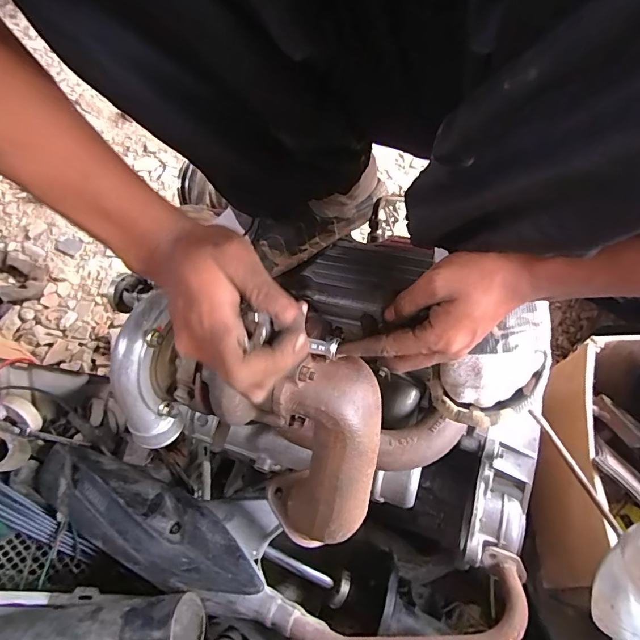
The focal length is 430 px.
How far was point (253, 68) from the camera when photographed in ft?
0.922

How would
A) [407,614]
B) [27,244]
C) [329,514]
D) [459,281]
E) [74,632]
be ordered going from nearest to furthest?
[459,281]
[329,514]
[74,632]
[407,614]
[27,244]

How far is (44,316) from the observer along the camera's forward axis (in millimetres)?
1281

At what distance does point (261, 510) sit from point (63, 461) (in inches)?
12.82

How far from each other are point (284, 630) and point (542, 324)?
464 mm

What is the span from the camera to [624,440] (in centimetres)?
71.9

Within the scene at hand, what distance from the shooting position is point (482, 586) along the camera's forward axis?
0.947 m

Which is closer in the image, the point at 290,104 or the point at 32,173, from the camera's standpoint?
the point at 32,173

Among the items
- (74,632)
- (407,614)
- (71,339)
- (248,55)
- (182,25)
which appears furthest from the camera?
(71,339)

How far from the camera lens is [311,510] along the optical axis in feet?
1.339

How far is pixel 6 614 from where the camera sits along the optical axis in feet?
1.816

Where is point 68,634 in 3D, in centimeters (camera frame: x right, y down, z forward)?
(-30.1, 37.6, 51.0)

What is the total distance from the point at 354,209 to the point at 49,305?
1174 millimetres

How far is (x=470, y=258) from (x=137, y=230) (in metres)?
0.234

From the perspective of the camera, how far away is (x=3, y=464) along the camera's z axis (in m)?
0.583

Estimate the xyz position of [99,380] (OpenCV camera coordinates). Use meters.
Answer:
(-0.400, 0.111, 0.774)

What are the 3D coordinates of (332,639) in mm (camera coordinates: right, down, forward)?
(15, 375, 500)

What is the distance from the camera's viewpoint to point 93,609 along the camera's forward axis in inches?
20.92

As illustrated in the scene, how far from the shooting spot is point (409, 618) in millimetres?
702

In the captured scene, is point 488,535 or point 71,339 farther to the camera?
point 71,339

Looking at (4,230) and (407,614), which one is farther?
(4,230)

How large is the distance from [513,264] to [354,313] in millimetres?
238

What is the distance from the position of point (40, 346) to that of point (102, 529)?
2.683ft
